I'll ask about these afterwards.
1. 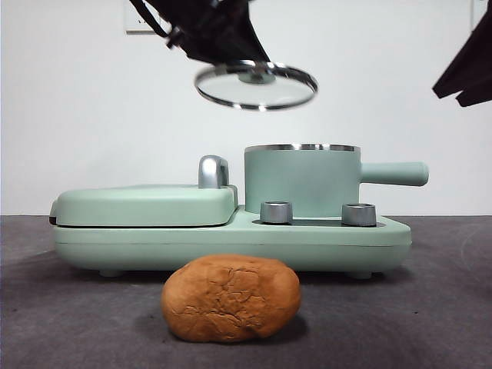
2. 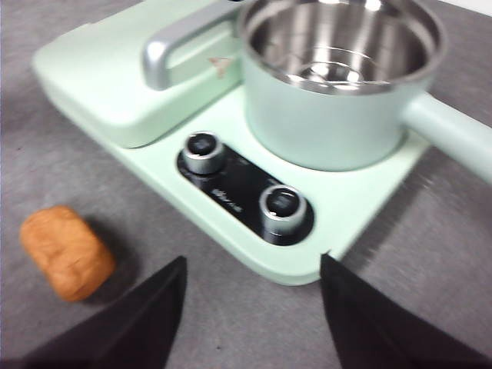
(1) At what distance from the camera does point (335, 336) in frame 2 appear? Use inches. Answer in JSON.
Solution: {"result_in": 4.1}
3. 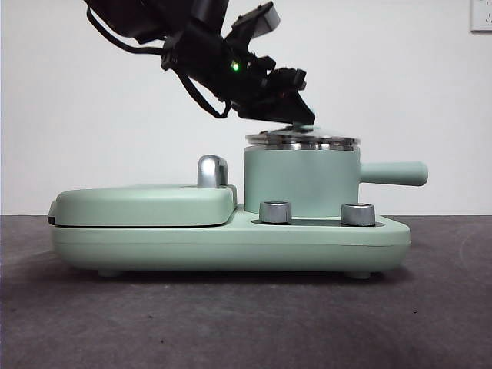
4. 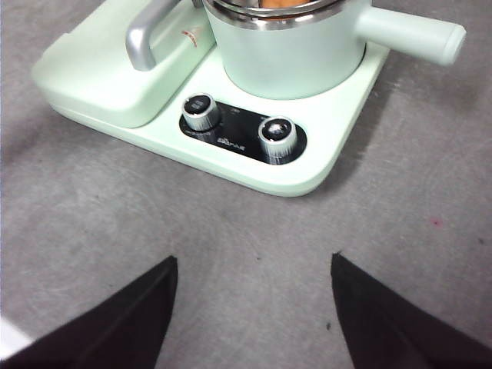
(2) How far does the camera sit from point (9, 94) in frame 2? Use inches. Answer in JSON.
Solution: {"result_in": 17.5}
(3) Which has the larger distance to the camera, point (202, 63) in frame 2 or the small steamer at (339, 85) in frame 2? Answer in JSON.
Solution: {"result": "point (202, 63) in frame 2"}
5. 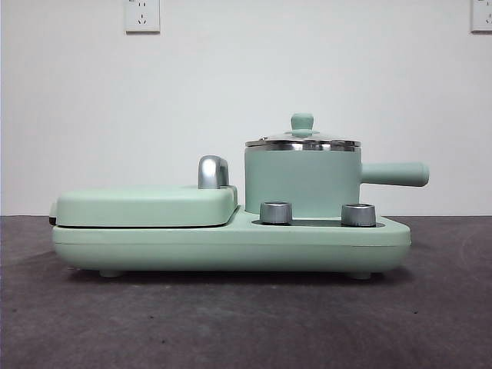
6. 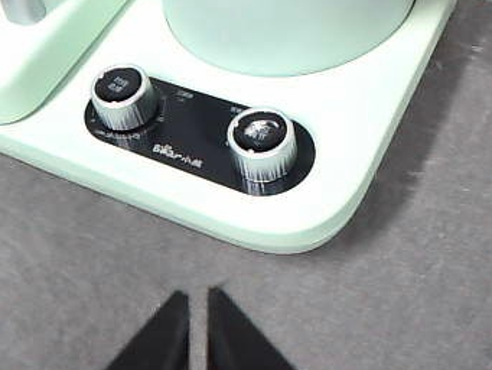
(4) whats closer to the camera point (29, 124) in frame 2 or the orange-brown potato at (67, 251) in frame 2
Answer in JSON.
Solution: {"result": "orange-brown potato at (67, 251) in frame 2"}
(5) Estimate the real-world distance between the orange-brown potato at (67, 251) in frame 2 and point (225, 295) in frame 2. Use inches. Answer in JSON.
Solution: {"result_in": 4.9}
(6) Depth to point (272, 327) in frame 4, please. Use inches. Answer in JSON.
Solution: {"result_in": 11.3}
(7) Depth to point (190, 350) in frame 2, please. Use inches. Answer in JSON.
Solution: {"result_in": 10.2}
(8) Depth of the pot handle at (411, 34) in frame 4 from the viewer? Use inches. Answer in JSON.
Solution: {"result_in": 11.0}
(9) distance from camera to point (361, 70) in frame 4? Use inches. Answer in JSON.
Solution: {"result_in": 13.7}
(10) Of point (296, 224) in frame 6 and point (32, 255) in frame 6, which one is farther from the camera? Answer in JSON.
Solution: {"result": "point (32, 255) in frame 6"}
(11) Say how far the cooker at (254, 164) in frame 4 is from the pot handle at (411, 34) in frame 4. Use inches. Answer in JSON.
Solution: {"result_in": 6.5}
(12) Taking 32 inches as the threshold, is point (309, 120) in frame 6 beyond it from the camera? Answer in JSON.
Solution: {"result": false}
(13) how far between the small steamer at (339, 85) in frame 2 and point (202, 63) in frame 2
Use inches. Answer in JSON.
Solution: {"result_in": 5.9}
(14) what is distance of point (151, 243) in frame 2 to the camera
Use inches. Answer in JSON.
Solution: {"result_in": 12.4}
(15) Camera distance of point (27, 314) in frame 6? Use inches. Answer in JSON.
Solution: {"result_in": 14.1}
